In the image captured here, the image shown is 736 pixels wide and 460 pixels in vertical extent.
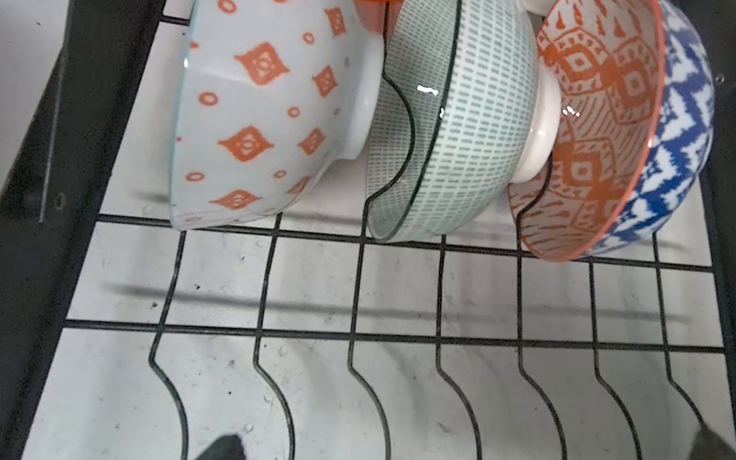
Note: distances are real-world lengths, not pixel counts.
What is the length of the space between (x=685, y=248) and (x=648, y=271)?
0.094 ft

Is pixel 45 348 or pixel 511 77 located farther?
pixel 45 348

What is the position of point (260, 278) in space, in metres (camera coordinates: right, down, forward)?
(-0.044, 0.018, 0.237)

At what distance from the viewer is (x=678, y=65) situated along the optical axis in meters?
0.143

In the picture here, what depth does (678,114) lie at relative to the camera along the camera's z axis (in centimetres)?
14.4

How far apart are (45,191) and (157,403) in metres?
0.088

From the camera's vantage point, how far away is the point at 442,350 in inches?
9.13

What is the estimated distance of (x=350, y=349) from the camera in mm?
226

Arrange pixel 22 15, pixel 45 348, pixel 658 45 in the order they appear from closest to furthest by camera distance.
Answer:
pixel 658 45, pixel 45 348, pixel 22 15

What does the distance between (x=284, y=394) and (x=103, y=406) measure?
0.217 ft

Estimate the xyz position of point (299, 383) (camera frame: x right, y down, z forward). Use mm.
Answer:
(-25, 58, 227)

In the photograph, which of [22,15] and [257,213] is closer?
[257,213]

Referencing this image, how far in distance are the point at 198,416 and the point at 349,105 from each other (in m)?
0.132

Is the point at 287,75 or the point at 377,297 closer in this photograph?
the point at 287,75

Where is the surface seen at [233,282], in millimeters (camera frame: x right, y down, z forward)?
(-54, 19, 237)

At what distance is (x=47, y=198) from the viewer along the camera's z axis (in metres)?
0.185

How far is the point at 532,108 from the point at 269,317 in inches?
5.44

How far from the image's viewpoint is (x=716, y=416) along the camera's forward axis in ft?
0.757

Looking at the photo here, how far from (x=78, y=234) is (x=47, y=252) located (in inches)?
0.60

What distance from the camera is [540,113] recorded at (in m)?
0.177

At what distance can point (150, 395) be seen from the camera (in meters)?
0.227

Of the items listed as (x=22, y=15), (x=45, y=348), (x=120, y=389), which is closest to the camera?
(x=45, y=348)

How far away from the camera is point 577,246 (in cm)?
18.1
